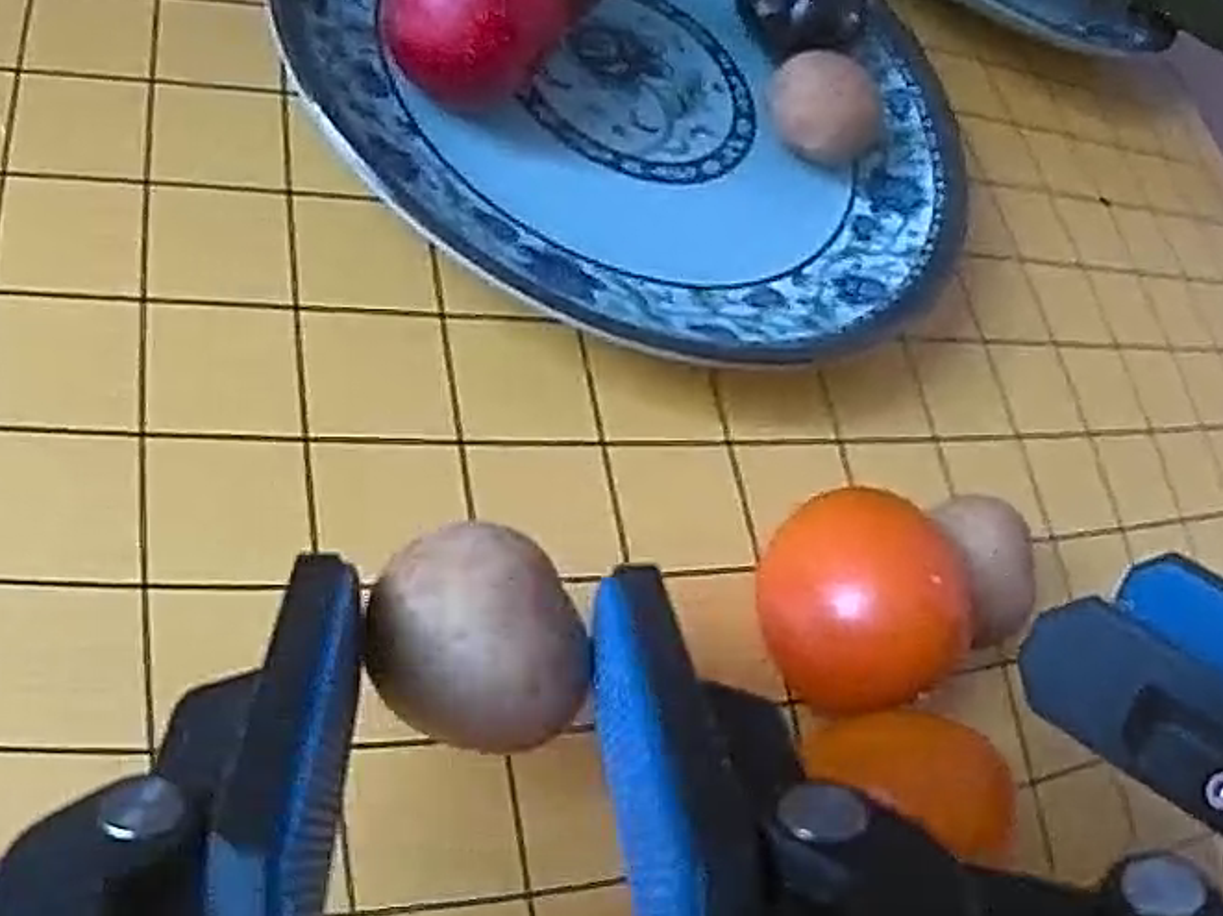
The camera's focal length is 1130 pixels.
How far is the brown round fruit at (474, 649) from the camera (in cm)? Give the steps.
Actual size ≈ 2.6 cm
Endpoints: (418, 536), (524, 748)
Apparent size = √((524 − 418)² + (748 − 536)²) = 237 px
Distance from the camera = focal length × actual size / apparent size = 1130 × 2.6 / 237 = 12.4 cm
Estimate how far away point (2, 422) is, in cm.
14.7
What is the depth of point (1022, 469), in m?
0.20
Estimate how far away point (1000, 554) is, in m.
0.16
